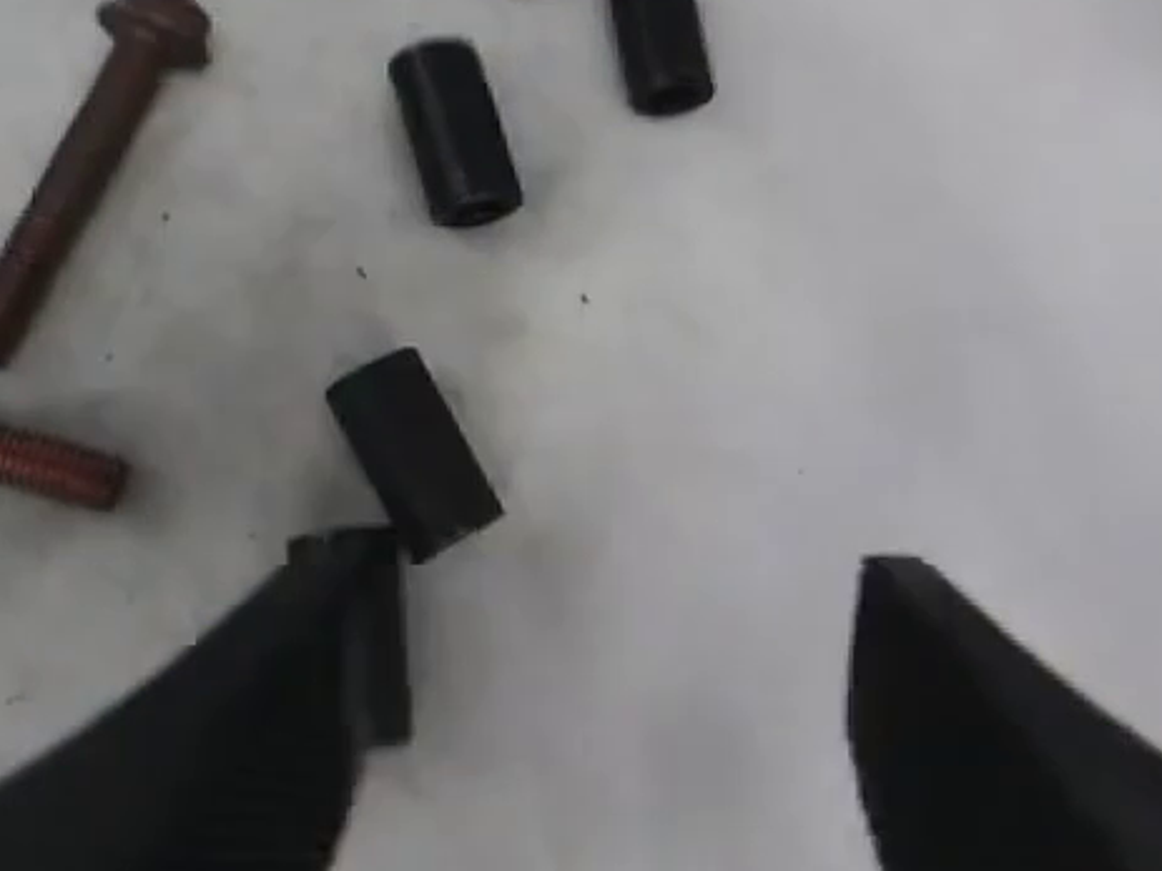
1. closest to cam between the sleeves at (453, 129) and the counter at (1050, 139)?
sleeves
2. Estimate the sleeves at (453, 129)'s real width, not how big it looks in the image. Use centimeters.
1.7
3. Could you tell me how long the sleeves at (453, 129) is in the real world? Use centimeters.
3.5
